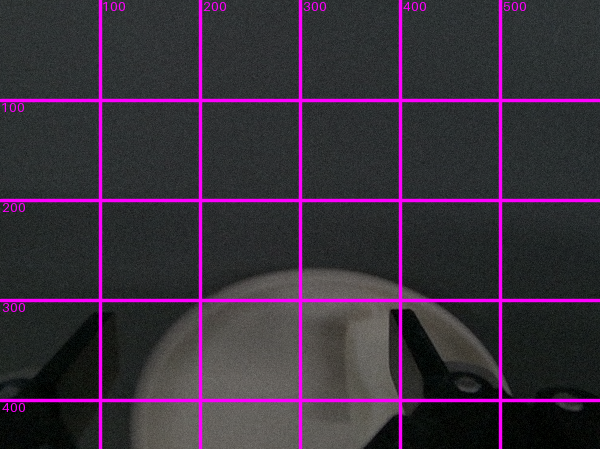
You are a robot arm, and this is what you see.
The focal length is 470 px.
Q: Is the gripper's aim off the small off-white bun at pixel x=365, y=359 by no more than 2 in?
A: no
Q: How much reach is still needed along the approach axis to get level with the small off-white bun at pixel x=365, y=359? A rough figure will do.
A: ~4 in
